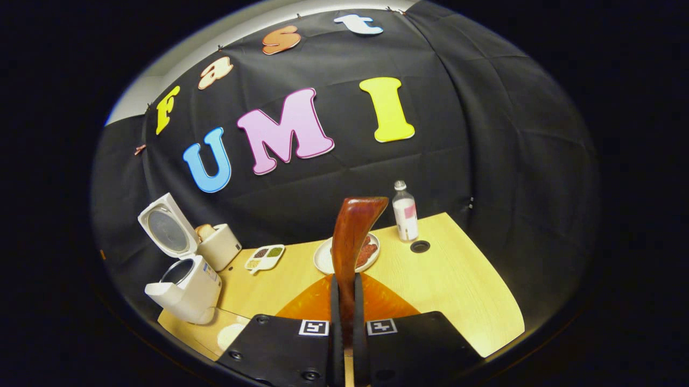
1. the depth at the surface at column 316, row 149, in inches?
23.7
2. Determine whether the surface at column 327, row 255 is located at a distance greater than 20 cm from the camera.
Yes.
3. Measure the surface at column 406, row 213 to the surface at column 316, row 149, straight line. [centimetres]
40.2
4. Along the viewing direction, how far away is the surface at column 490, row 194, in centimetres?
51.1
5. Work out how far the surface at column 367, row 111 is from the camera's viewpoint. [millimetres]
541
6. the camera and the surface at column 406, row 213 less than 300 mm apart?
No.
